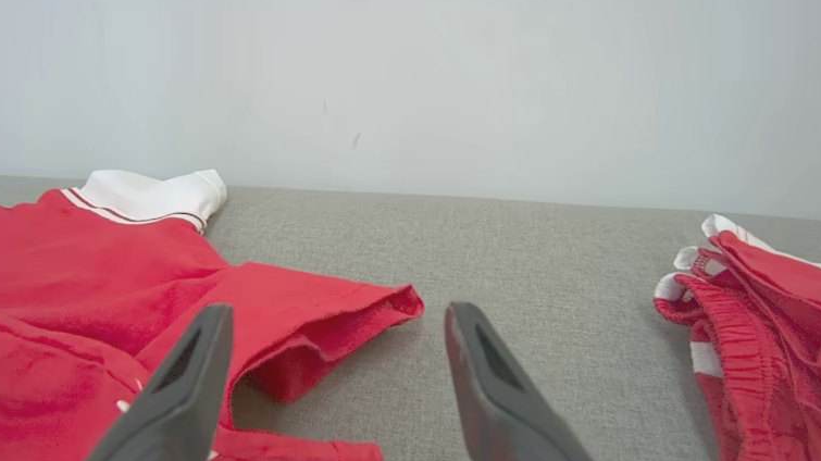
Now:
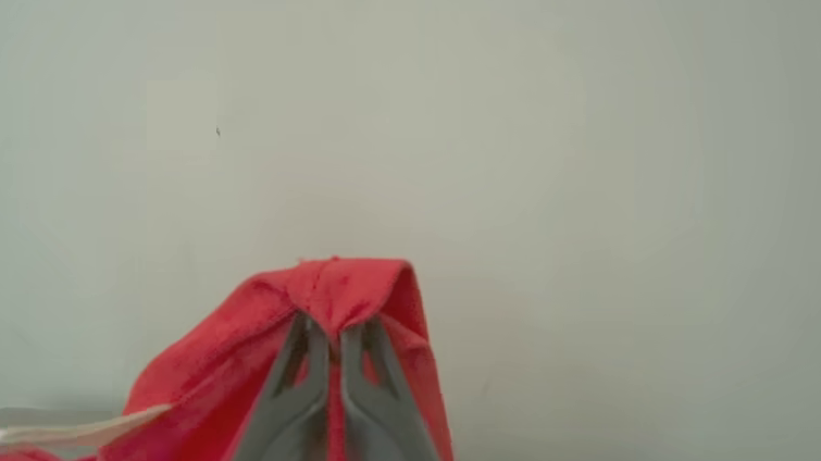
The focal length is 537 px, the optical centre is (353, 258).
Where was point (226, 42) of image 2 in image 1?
out of view
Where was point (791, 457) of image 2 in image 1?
[527, 146]
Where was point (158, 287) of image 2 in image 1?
[32, 39]
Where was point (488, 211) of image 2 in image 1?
out of view
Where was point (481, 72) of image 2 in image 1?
out of view
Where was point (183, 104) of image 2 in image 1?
out of view
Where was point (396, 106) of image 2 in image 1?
out of view
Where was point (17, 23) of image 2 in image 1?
out of view
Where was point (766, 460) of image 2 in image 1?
[512, 152]
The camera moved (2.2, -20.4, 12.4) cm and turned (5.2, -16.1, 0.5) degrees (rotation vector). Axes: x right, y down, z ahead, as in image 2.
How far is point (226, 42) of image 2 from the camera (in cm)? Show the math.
Same point in image 1: out of view, so can't triangulate
Estimated depth: about 37.1 cm
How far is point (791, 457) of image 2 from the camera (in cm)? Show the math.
Same point in image 1: (527, 146)
Lens distortion: too large to triangulate
Estimated depth: about 35.5 cm
